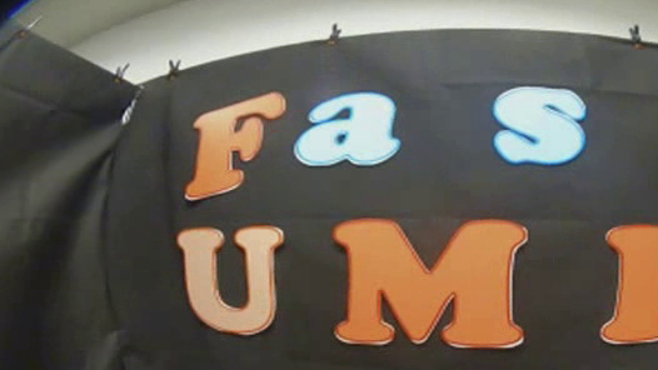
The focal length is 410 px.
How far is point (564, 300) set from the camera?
2.165 ft

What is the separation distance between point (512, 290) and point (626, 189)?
34.8 cm

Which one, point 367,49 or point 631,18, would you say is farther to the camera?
point 631,18

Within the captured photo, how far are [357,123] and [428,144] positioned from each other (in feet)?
0.584

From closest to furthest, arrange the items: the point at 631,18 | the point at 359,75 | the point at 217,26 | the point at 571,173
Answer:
the point at 571,173 → the point at 359,75 → the point at 631,18 → the point at 217,26

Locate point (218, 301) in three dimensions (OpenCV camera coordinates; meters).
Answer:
(-0.287, 0.301, 0.951)

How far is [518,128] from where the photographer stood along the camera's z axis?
797 mm

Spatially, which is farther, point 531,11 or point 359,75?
point 531,11

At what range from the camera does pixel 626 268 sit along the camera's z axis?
0.631 m

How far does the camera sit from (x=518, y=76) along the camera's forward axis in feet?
2.745

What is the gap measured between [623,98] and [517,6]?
1.093m

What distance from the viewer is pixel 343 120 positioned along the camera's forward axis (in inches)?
37.34

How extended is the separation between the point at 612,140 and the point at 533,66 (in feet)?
0.885

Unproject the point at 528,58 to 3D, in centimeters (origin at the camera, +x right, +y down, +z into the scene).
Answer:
(42.5, -36.6, 84.5)

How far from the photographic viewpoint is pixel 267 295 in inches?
35.42

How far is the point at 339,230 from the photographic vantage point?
866 mm

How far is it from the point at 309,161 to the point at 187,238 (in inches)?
15.64

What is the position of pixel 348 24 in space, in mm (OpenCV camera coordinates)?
(18, -829, 1725)

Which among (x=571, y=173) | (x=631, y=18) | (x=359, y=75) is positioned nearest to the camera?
(x=571, y=173)

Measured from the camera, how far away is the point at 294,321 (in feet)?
2.816

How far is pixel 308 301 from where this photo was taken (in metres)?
0.857

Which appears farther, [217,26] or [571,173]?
[217,26]

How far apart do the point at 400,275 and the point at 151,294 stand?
72.2cm
